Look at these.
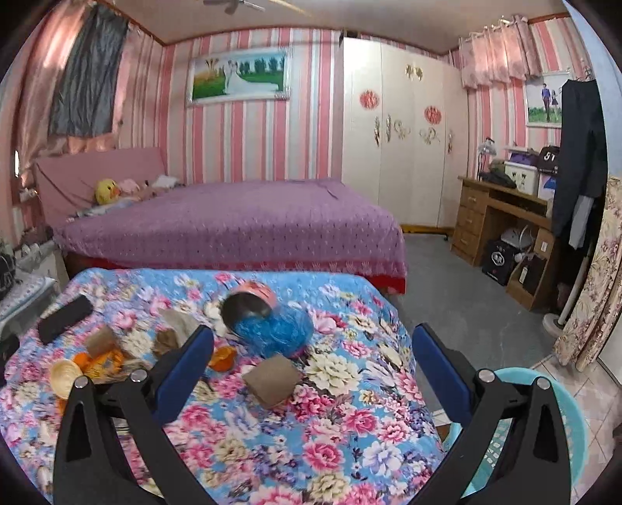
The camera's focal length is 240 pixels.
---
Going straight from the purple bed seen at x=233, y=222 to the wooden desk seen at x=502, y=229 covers 206.0 cm.
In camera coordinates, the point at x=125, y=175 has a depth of 174.1 cm.
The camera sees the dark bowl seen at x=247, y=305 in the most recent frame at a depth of 31.0 cm.
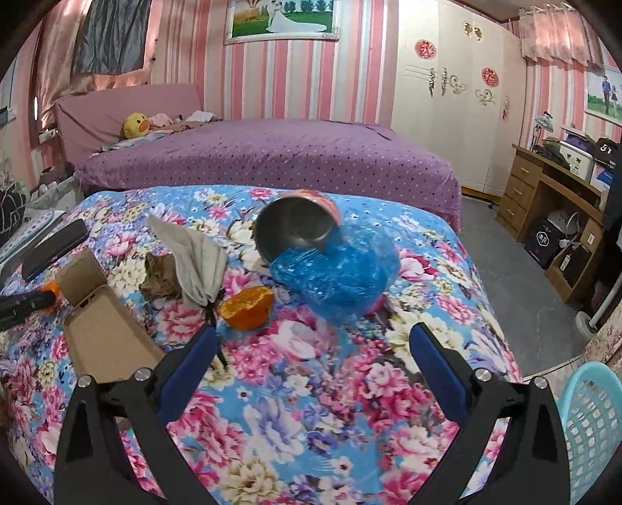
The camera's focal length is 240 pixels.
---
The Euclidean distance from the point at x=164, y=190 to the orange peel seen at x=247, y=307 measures 33.2 cm.
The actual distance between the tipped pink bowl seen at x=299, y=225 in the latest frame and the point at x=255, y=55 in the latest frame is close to 295.1 cm.
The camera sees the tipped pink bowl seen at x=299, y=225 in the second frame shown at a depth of 19.7 cm.
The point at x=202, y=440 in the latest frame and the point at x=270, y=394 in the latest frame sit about 5.4 cm from each other.
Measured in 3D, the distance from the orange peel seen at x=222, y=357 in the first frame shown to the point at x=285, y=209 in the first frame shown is 95.5 cm.
